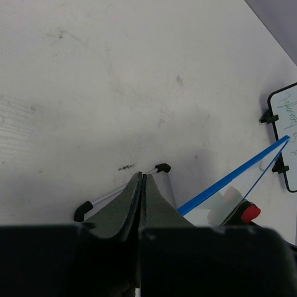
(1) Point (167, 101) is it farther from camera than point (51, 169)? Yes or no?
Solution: yes
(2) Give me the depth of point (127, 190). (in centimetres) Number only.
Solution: 11
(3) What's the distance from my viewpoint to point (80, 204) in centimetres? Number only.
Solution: 27
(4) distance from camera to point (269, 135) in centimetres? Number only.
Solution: 62
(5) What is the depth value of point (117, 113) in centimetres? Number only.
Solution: 31
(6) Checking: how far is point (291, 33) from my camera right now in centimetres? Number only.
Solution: 68
